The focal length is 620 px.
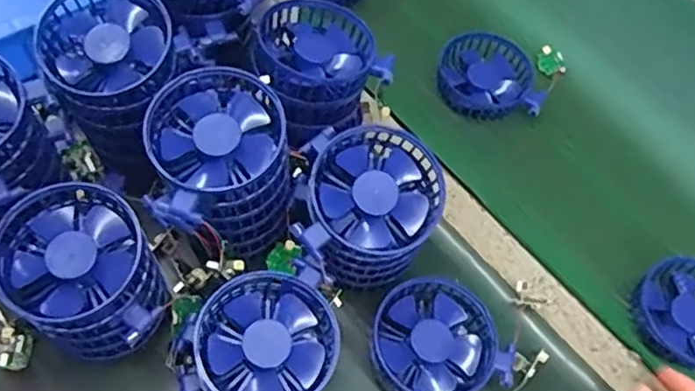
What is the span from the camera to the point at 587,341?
505mm

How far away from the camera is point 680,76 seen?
0.736 metres

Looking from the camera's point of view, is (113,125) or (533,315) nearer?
(113,125)

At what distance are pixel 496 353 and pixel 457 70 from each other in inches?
11.17

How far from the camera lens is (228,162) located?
409 millimetres

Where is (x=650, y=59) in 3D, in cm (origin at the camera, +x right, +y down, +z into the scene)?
(35.5, -16.0, 75.0)

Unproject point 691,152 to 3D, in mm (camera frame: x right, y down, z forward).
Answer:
(400, -50, 745)

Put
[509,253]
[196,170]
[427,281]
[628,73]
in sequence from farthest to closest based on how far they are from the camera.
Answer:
[628,73] > [509,253] > [427,281] > [196,170]

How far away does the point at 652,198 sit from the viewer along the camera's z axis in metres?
0.764

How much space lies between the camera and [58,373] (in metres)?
0.471

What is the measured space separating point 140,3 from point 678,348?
1.609 feet

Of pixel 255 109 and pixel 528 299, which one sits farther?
pixel 528 299

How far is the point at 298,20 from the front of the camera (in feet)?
1.632

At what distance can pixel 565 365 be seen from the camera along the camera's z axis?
49.9 cm

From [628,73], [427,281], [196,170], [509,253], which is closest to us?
[196,170]

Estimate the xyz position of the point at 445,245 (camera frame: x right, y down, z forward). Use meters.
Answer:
(0.083, 0.043, 0.531)

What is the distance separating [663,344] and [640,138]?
324mm

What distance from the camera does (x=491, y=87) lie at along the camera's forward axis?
0.610 meters

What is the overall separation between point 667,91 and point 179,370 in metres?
0.630

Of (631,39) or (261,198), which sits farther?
(631,39)

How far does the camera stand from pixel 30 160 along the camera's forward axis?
16.62 inches

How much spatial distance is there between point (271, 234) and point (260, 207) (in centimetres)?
5.7

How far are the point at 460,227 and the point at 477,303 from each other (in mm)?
91
